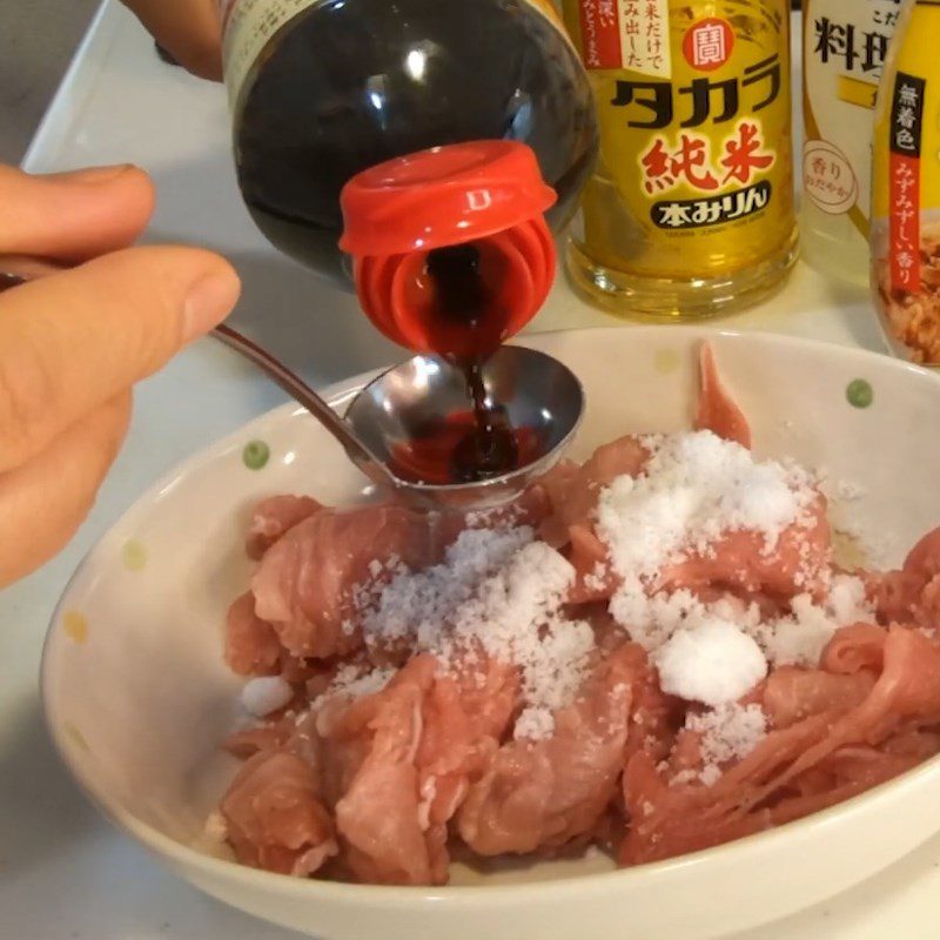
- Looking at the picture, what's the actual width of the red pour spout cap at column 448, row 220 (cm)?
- approximately 4 centimeters
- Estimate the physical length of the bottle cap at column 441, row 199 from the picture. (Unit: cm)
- approximately 3 centimeters
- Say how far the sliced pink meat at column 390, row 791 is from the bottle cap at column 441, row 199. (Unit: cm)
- approximately 10 centimeters
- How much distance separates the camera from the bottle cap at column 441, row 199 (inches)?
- approximately 12 inches
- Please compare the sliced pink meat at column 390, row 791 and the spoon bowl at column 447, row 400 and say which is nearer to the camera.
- the sliced pink meat
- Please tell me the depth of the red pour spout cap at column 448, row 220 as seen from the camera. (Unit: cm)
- approximately 31 centimeters
